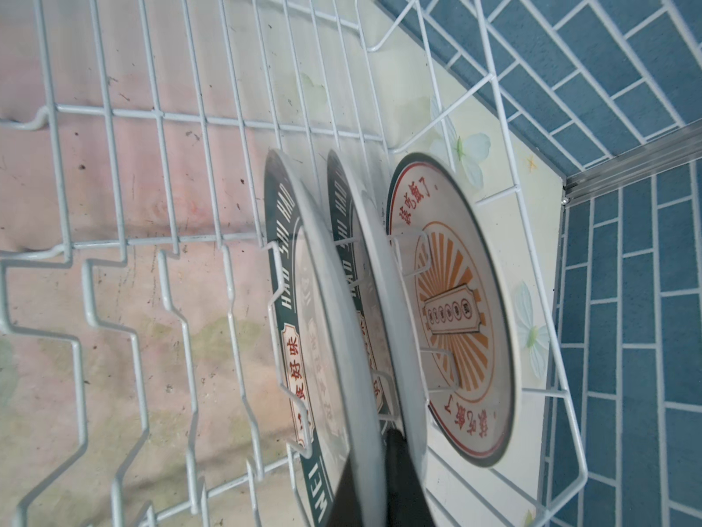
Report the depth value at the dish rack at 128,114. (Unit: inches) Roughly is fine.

9

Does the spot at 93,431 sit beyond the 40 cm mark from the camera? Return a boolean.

False

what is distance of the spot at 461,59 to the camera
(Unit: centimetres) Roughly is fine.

40

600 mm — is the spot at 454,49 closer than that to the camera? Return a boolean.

True

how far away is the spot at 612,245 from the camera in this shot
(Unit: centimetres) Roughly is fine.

42

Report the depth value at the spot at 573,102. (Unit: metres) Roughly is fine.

0.39

